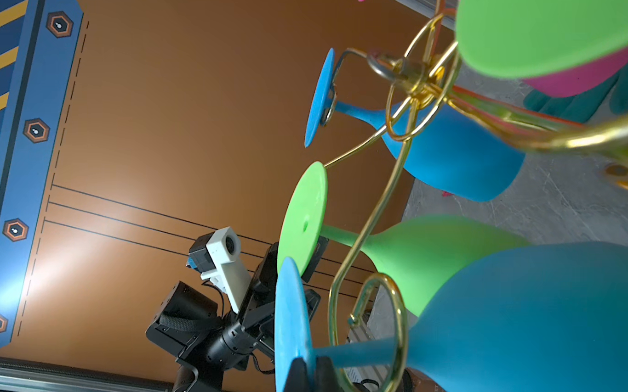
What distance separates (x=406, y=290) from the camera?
0.20m

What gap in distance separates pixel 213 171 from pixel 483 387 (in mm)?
653

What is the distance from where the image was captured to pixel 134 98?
63.7cm

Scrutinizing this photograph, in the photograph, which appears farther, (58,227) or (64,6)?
(58,227)

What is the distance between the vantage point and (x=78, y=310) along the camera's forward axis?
0.68 meters

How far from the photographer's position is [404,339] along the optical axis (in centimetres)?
10.2

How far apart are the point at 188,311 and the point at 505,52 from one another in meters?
0.40

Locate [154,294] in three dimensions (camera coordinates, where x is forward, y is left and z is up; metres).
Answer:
(0.706, 0.366, -0.210)

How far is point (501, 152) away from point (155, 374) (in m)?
0.84

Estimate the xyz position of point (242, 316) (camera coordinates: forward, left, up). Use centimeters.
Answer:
(34.4, 8.0, -12.6)

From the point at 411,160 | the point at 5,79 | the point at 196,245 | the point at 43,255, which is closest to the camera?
the point at 411,160

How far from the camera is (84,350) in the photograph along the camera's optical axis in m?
0.69

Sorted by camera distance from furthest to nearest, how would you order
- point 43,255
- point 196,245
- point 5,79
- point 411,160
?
1. point 43,255
2. point 5,79
3. point 196,245
4. point 411,160

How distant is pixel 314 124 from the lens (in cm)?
25.1

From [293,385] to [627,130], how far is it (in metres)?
0.08

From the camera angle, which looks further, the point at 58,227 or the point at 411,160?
the point at 58,227

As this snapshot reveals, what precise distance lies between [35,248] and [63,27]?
0.42 m

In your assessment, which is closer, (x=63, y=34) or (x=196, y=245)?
(x=196, y=245)

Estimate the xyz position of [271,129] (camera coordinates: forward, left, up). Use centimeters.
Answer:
(70.3, 9.6, 14.2)

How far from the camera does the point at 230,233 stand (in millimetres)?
350

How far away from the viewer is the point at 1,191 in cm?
61.2

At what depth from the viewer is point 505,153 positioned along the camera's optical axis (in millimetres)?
246

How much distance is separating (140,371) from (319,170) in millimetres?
789
